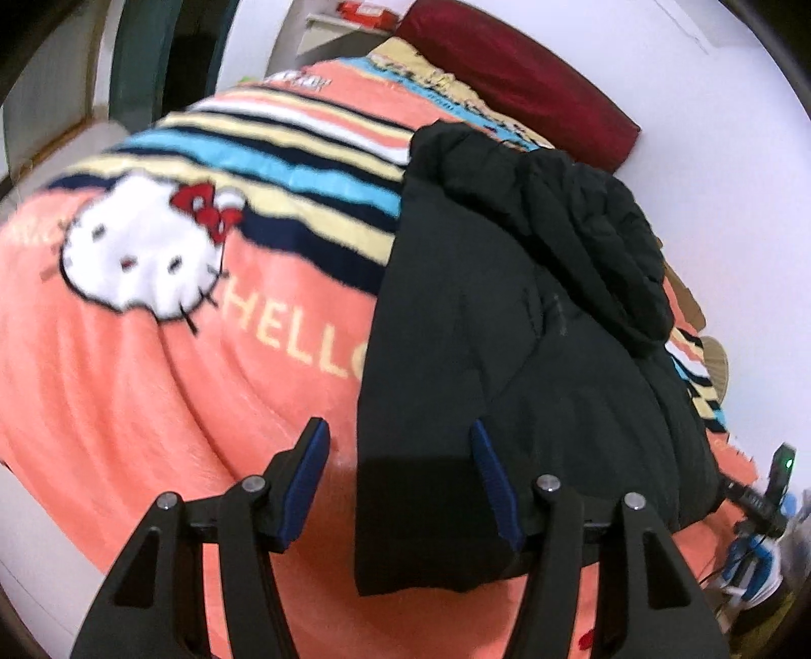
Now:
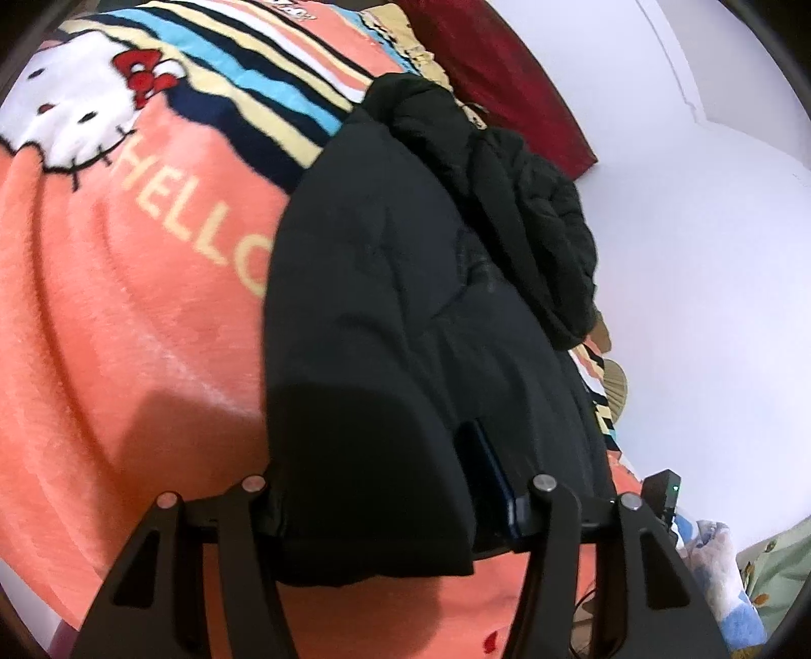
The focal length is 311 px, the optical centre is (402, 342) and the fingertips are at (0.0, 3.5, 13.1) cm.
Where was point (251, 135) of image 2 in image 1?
[329, 250]
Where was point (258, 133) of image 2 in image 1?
[334, 246]
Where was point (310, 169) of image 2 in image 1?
[389, 264]
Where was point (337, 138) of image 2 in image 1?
[402, 221]
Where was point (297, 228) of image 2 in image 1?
[387, 327]
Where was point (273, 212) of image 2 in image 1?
[369, 318]
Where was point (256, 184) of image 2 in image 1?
[350, 298]
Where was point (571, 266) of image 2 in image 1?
[636, 279]
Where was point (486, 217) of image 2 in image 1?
[551, 252]
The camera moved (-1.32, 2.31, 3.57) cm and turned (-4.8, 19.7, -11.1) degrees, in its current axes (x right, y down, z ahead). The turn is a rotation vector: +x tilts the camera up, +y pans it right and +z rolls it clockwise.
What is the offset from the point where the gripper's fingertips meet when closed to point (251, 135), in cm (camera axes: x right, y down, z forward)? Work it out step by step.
In image 1: (329, 250)
Lens distortion: too large to triangulate
Depth ≈ 12.9 cm
Right of the camera ≈ -8.4 cm
Down from the camera ≈ -11.5 cm
From the fingertips = (right, down, depth) - fingertips = (-8.4, -11.5, 12.9) - (0.0, 3.5, 13.1) = (-8.4, -15.0, -0.2) cm
Between the fingers? no
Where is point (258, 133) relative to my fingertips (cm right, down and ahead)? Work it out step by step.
In image 1: (334, 246)
Lens distortion: too large to triangulate
Depth ≈ 13.4 cm
Right of the camera ≈ -8.2 cm
Down from the camera ≈ -11.9 cm
From the fingertips = (right, down, depth) - fingertips = (-8.2, -11.9, 13.4) - (0.0, 3.5, 13.1) = (-8.2, -15.4, 0.3) cm
Between the fingers? no
